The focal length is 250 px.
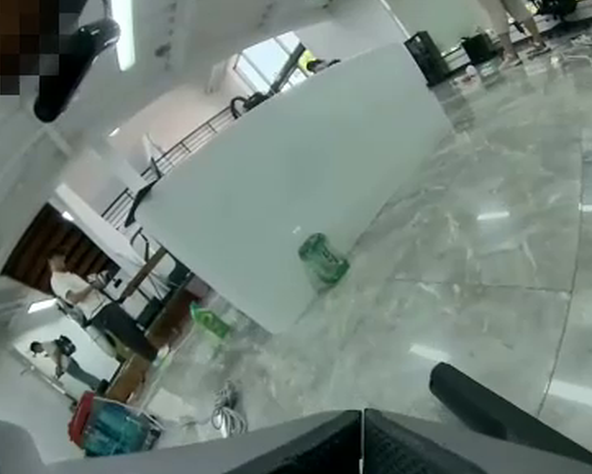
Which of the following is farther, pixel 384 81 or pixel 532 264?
pixel 384 81

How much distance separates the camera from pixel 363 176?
917 millimetres

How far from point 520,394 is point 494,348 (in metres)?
0.084

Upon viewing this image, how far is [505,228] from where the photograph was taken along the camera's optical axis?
40.8cm

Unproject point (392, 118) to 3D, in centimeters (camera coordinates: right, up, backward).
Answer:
(39.5, 53.4, -100.9)

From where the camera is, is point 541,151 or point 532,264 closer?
point 532,264

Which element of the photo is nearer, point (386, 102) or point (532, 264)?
point (532, 264)

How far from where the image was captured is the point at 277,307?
754 mm

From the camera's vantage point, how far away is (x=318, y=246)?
729 mm

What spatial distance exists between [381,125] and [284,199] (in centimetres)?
54.8

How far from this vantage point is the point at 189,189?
2.242 feet

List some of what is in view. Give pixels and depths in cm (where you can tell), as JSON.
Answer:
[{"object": "nozzle", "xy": [538, 432]}, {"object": "green bottle", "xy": [325, 259], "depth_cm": 73.5}]

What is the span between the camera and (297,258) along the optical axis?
2.588 feet

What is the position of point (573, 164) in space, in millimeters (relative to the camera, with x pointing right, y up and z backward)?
(637, 220, -366)

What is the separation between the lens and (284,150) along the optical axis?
0.802 m

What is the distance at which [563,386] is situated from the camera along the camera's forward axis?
0.487ft

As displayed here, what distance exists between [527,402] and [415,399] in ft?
0.558

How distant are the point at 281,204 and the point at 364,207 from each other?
12.78 inches
